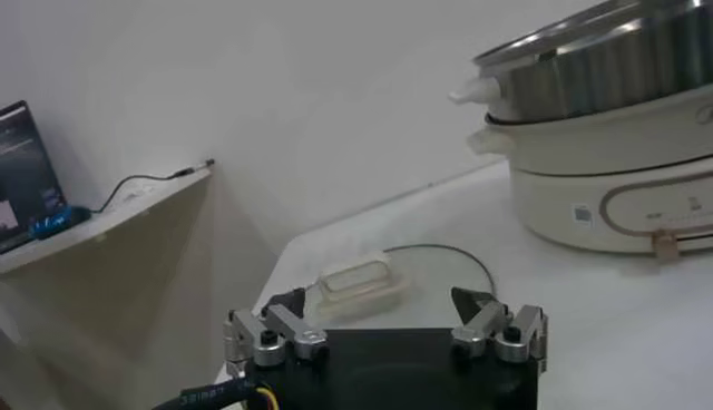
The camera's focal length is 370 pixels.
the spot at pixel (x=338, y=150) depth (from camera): 75.5cm
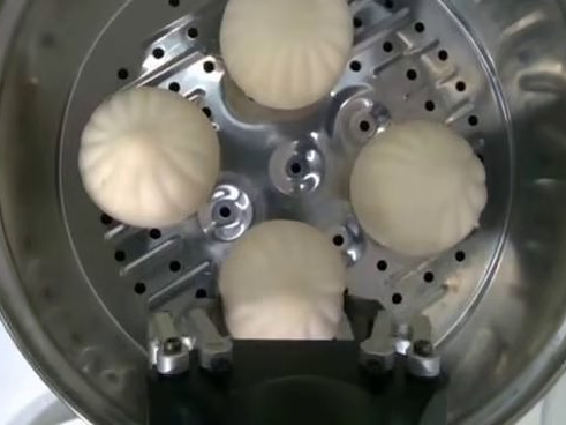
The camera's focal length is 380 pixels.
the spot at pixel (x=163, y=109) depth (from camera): 18.8cm
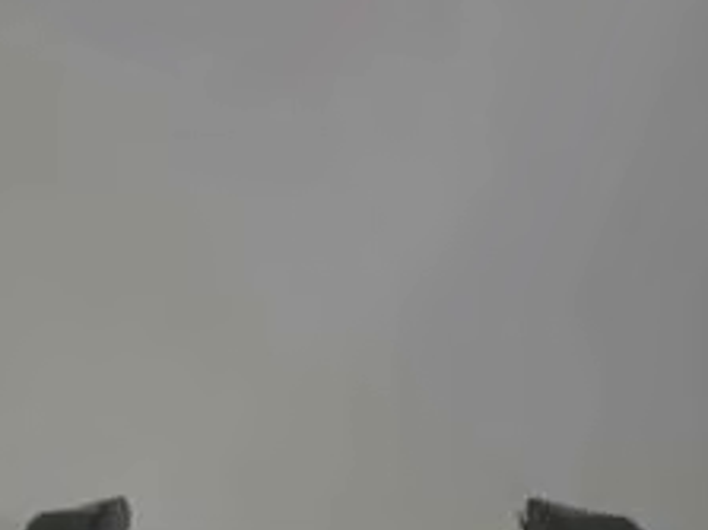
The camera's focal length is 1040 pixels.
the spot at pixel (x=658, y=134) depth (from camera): 56.0cm
